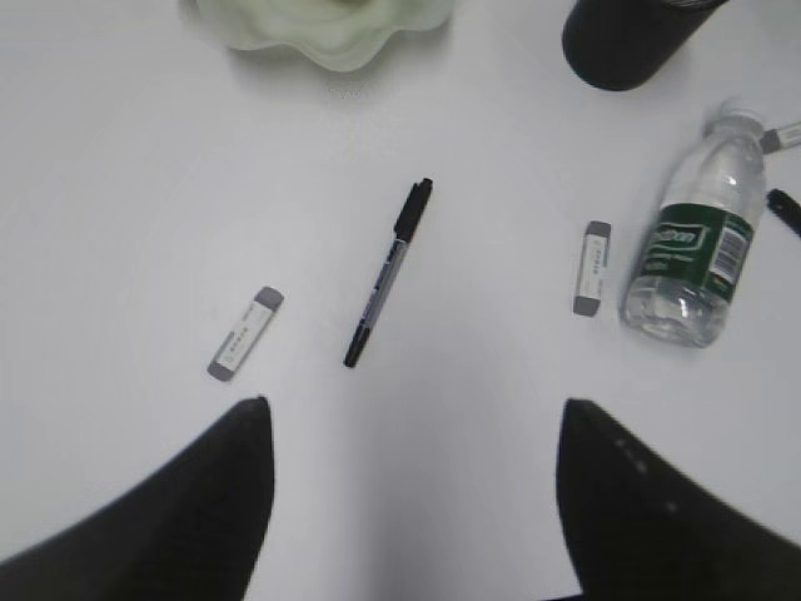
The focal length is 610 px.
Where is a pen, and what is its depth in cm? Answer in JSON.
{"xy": [407, 222], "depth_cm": 41.4}
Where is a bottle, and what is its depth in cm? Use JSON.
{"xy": [682, 287], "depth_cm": 37.3}
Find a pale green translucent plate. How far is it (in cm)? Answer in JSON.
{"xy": [341, 34], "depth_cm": 42.7}
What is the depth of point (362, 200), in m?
0.425
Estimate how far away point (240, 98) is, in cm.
43.2
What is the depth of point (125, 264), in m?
0.403
